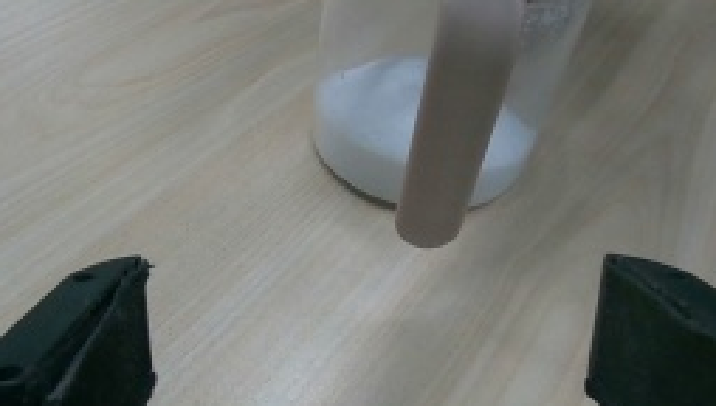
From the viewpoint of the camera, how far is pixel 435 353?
16.9 cm

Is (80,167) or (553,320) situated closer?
(553,320)

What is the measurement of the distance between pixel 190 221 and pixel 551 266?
0.116 metres

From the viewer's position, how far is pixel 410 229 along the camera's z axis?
0.534 feet

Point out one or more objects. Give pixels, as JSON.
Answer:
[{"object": "clear jar", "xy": [441, 77]}]

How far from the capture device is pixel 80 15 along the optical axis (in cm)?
27.5

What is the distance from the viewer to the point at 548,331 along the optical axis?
0.588 ft

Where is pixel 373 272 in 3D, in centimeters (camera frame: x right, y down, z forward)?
(0.4, 2.1, 18.7)

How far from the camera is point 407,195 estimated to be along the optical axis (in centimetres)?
15.7

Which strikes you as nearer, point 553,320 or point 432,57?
point 432,57

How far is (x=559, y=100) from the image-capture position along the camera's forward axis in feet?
0.878

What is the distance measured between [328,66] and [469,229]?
0.070 m

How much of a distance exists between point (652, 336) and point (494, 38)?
71 mm

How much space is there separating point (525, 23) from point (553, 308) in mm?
82

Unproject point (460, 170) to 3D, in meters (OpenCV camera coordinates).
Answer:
(0.024, -0.008, 0.149)

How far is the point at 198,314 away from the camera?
16.9cm

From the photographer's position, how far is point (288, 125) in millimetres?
235
